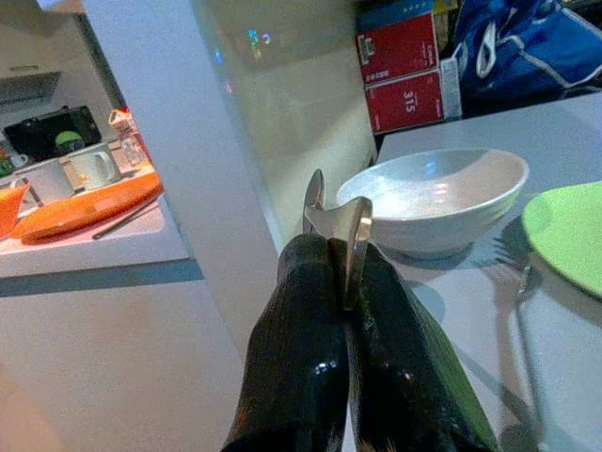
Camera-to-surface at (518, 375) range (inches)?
I'd estimate 7.4 in.
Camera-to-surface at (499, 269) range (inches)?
I'd estimate 10.4 in.
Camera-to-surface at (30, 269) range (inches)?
I'd estimate 19.2 in.
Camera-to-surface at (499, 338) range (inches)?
I'd estimate 8.3 in.
